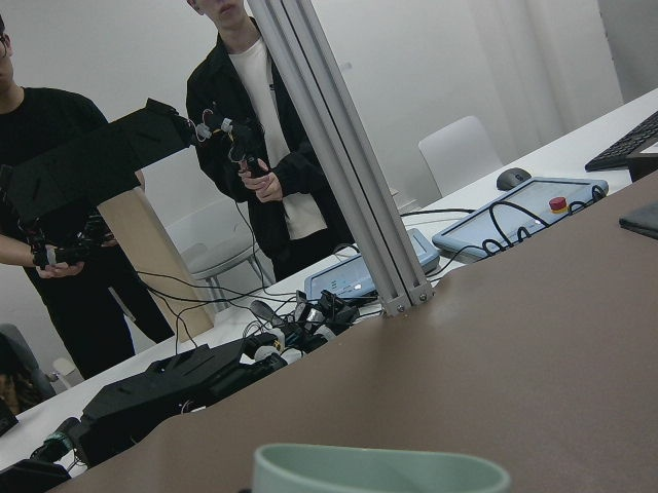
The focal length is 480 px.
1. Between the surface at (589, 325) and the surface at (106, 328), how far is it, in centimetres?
The distance is about 159.0 cm.
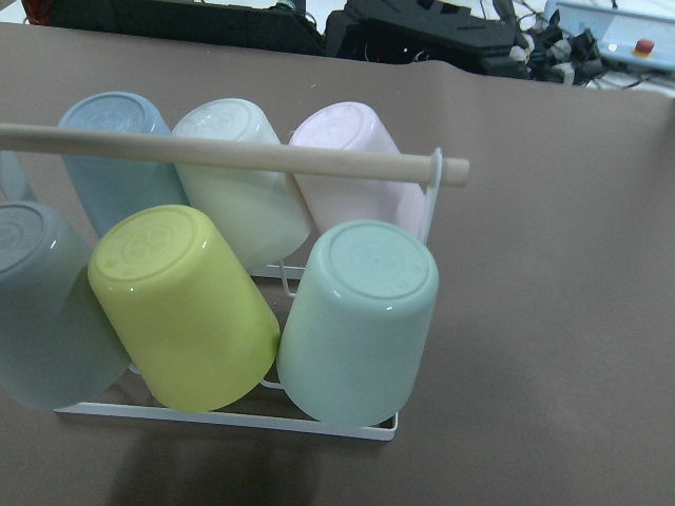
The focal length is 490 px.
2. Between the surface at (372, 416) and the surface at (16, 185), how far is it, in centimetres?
The distance is about 22.3 cm.
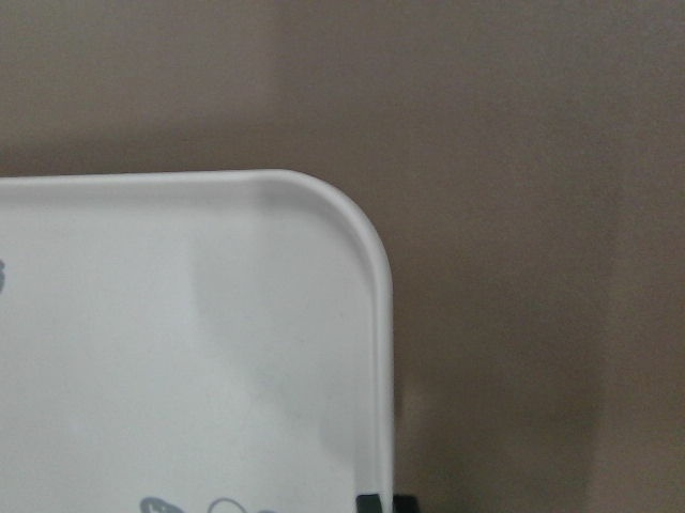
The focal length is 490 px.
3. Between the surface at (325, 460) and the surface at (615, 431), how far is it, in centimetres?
The distance is about 10.4 cm.
